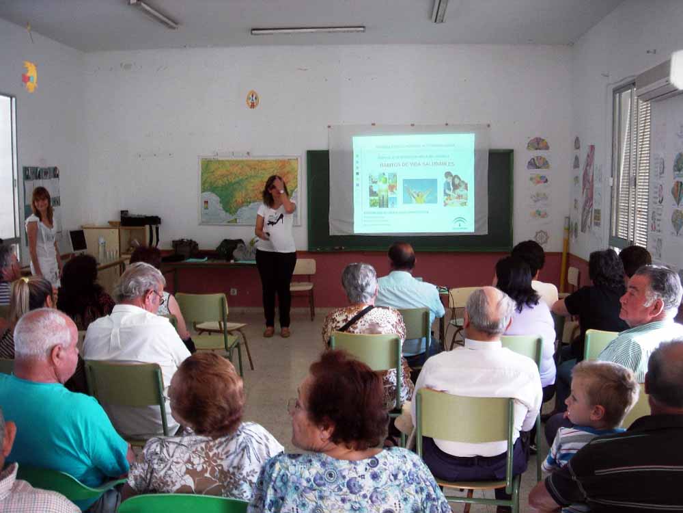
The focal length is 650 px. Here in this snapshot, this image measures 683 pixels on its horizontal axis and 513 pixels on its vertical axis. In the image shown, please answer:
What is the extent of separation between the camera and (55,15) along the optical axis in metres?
5.94

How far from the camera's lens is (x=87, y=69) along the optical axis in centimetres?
769

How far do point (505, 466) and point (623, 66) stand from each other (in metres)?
4.42

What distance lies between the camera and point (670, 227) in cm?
465

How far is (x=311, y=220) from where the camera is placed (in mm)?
7641

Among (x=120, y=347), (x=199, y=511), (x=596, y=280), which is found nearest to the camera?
(x=199, y=511)

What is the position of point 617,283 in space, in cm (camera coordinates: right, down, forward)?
(155, 15, 364)

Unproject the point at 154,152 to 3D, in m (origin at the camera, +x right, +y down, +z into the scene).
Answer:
(-2.24, -1.24, 7.75)

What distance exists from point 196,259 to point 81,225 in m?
1.45

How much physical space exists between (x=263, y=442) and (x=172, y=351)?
129cm

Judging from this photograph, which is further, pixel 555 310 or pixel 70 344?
pixel 555 310

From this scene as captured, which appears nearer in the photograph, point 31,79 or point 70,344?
point 70,344

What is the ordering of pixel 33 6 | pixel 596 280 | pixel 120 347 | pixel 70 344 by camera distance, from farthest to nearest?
1. pixel 33 6
2. pixel 596 280
3. pixel 120 347
4. pixel 70 344

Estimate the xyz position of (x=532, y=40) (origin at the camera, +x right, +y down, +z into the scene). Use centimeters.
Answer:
(209, -237, 708)

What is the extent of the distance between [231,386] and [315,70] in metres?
6.15

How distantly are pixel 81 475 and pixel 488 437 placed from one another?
1.40m

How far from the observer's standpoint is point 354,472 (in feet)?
4.84

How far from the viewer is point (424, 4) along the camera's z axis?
18.8 ft

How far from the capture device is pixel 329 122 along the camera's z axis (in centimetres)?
753

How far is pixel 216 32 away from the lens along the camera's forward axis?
22.4 feet

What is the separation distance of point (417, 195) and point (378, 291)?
3519 mm

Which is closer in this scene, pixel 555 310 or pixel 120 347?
pixel 120 347

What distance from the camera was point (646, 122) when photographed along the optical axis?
17.3 feet
